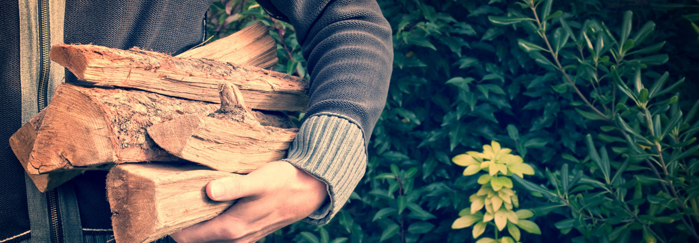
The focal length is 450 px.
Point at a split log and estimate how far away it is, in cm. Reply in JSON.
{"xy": [107, 127], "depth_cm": 39.7}
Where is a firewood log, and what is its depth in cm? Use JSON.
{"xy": [182, 76], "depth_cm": 47.2}
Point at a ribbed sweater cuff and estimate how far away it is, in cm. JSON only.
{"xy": [329, 159], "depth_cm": 47.5}
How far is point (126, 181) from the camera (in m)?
0.394
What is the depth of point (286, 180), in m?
0.453
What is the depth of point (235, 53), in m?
0.612
